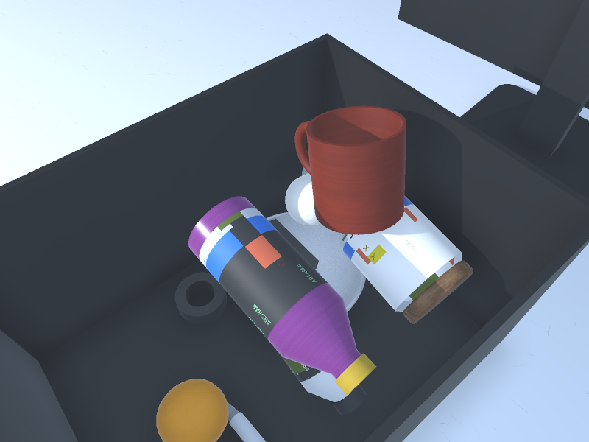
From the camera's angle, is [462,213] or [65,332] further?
[65,332]

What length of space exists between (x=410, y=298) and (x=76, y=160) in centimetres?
30.3

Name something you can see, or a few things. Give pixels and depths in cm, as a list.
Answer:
- jar (408, 263): 41.4 cm
- bottle (279, 291): 33.7 cm
- mug (355, 172): 36.2 cm

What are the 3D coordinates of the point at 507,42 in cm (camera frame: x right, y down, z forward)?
(29.2, -24.4, 63.4)

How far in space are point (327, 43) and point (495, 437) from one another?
414 millimetres

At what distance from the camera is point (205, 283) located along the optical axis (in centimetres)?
52.2

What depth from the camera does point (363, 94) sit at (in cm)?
46.0

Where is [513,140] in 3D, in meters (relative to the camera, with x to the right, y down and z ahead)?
(0.319, -0.117, 0.675)

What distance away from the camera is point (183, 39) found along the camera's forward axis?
0.85 meters

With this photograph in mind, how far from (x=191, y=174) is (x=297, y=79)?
14.4 cm

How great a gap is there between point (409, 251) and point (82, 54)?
71.0 cm

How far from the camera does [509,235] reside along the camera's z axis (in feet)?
1.32

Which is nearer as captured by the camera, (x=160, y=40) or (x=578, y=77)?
(x=578, y=77)

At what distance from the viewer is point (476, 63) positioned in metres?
0.81

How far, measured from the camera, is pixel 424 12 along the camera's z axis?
2.299 ft

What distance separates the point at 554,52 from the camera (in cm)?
59.7

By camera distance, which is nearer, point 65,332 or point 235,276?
point 235,276

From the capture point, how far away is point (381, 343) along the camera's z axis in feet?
1.62
